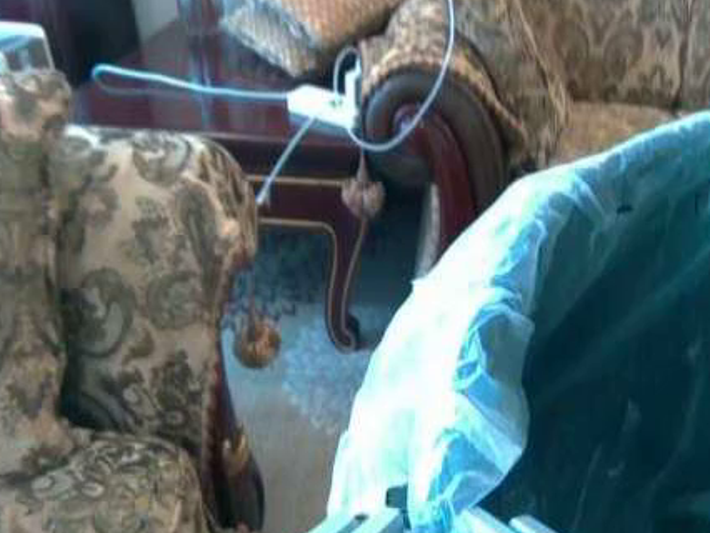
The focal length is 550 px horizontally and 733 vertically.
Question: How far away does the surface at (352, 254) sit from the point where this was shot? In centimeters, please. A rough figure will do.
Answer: ~143 cm

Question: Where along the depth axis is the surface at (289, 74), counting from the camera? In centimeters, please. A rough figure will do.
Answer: ~158 cm

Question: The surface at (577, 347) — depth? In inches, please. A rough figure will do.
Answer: ~9 in

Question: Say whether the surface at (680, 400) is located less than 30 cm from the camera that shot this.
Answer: yes

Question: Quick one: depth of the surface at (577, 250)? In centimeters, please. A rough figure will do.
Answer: ~19 cm

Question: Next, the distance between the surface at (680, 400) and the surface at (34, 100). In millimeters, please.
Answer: ~826 mm

